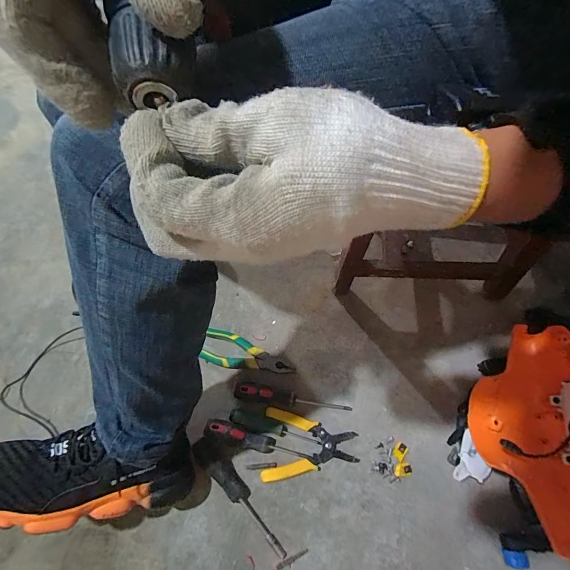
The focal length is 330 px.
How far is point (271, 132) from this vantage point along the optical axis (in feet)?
0.46

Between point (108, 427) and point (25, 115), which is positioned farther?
point (25, 115)

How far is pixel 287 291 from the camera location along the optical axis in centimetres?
68.9

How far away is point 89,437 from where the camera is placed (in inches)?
17.09

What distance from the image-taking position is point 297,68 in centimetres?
21.1

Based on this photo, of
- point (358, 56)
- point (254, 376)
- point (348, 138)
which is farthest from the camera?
point (254, 376)

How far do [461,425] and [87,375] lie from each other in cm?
66.9

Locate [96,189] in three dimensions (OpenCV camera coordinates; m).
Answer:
(-0.132, -0.067, 0.235)

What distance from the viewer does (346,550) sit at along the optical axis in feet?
1.65

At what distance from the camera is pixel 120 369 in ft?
1.03

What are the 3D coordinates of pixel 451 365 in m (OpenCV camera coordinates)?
(0.313, 0.152, 0.631)

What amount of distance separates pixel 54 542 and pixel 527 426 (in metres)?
0.73

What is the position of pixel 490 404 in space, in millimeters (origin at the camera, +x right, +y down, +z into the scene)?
(311, 180, 507)

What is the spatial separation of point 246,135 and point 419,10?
6.20 inches

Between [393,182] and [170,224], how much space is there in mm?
98

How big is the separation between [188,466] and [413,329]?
46.5 centimetres

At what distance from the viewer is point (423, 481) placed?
54.0 cm

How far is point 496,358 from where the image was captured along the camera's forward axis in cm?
60.7

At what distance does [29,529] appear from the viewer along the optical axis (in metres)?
0.39

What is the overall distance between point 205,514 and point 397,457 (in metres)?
0.32

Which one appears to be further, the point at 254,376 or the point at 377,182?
the point at 254,376

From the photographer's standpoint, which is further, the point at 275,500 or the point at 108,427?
the point at 275,500

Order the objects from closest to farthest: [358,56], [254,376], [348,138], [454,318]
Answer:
[348,138], [358,56], [254,376], [454,318]
